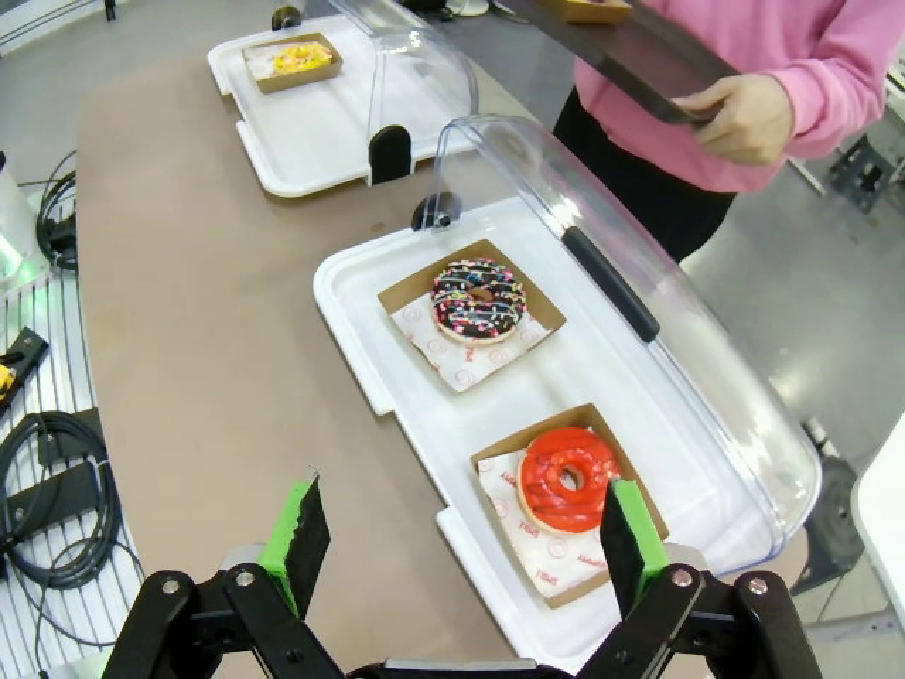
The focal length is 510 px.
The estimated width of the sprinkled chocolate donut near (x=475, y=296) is 9 cm.
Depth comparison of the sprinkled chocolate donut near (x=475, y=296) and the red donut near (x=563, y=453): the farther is the sprinkled chocolate donut.
